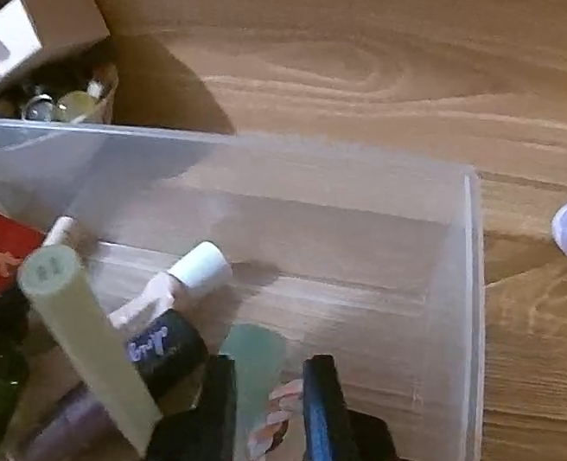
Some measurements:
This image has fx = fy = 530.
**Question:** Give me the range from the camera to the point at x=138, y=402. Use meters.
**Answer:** Around 0.157 m.

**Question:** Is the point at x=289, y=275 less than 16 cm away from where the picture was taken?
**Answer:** No.

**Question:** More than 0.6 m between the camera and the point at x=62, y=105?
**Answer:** No.

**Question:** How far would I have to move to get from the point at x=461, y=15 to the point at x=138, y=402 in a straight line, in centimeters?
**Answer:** Estimated: 23.7 cm.

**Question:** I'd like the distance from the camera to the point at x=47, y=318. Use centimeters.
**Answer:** Close to 11.7 cm.

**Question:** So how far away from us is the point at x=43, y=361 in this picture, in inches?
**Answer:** The camera is 8.3 in from the point at x=43, y=361.

